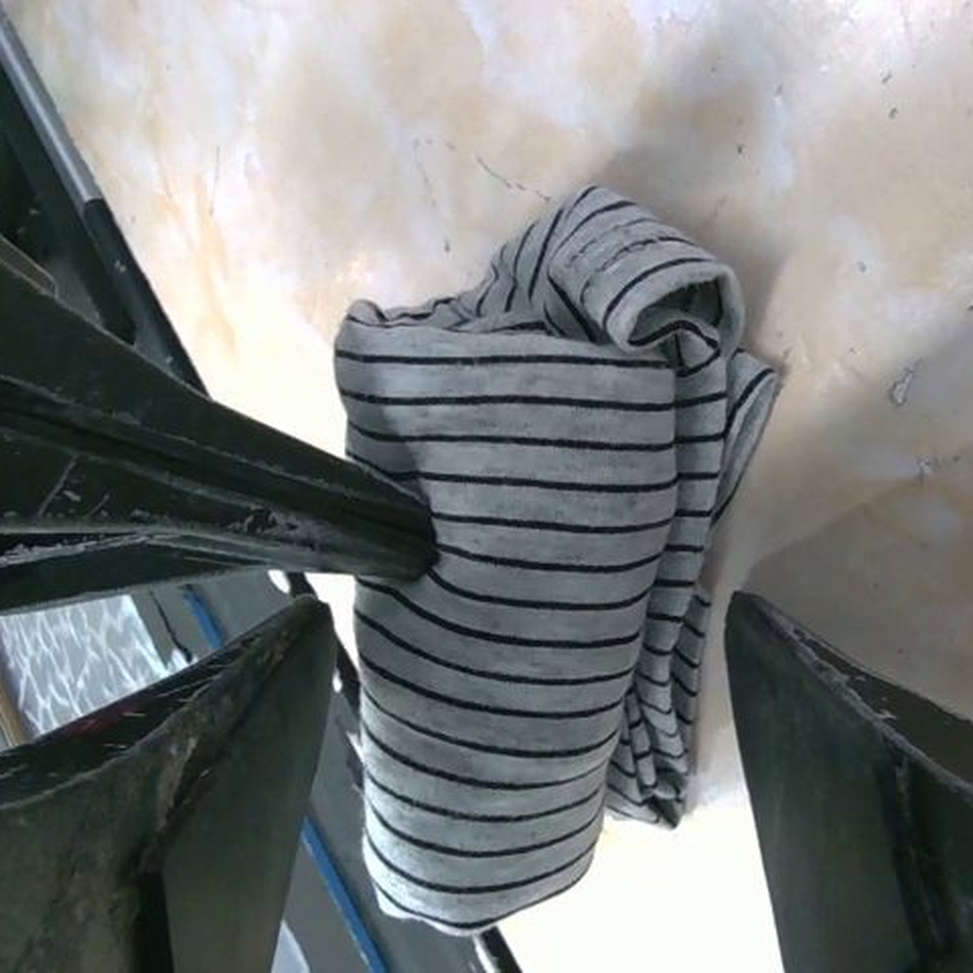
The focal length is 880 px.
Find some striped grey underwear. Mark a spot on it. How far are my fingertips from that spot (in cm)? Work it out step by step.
Where the fingertips would meet: pixel (532, 613), depth ~ 14.9 cm
Striped grey underwear: pixel (558, 396), depth ~ 12.3 cm
Ahead = object depth - fingertip depth = 12.3 - 14.9 = -2.6 cm
Right of the fingertips ~ 0.4 cm
Down from the fingertips ~ -3.4 cm
Distance = sqrt(ahead**2 + right**2 + down**2) = sqrt((-2.6)**2 + 0.4**2 + (-3.4)**2) = 4.3 cm
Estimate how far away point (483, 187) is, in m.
0.167
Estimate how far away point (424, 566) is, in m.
0.134
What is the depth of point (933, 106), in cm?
11.0
